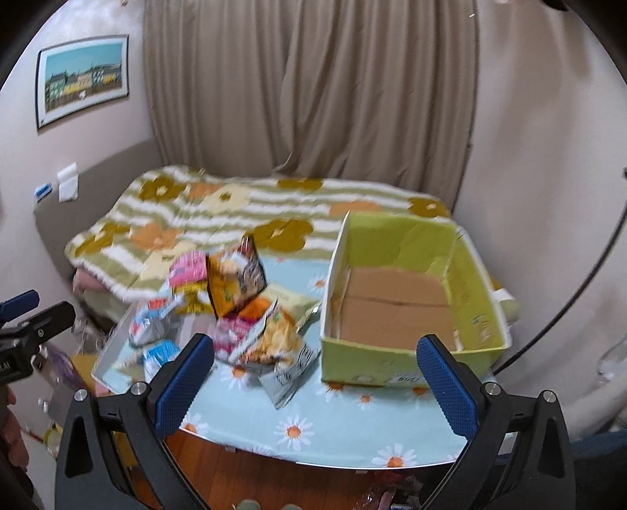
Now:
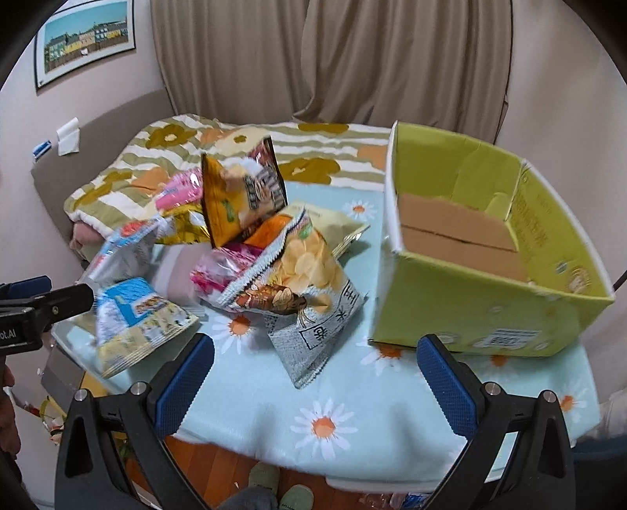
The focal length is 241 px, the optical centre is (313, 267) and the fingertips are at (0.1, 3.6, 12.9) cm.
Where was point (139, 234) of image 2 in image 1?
[164, 309]
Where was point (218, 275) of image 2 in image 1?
[224, 340]
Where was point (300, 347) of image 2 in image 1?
[277, 384]
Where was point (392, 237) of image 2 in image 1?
[321, 327]
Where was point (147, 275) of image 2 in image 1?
[171, 337]
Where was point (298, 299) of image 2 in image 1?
[274, 358]
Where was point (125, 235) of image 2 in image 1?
[153, 308]
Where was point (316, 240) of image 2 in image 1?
[284, 322]
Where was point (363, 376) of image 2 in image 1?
[317, 401]
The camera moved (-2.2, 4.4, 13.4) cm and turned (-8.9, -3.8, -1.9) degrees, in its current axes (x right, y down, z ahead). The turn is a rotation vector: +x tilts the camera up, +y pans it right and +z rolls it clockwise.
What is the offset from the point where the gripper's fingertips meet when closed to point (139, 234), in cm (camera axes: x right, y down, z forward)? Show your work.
Same point in image 1: (164, 309)
Lens distortion: too large to triangulate
Depth ≈ 22.4 cm
Right of the camera ≈ -20.1 cm
Down from the camera ≈ -3.9 cm
Offset = (right, down, depth) - fingertips = (-20.1, -3.9, 22.4) - (0.1, 3.6, 12.9) = (-20.2, -7.5, 9.5) cm
Is that point where the fingertips would close? no
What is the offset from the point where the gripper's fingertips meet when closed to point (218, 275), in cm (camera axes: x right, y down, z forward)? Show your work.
Same point in image 1: (224, 340)
Lens distortion: too large to triangulate
Depth ≈ 22.1 cm
Right of the camera ≈ -9.2 cm
Down from the camera ≈ 0.7 cm
Offset = (right, down, depth) - fingertips = (-9.2, 0.7, 22.1) - (0.1, 3.6, 12.9) = (-9.3, -2.9, 9.2) cm
Is that point where the fingertips would close? no
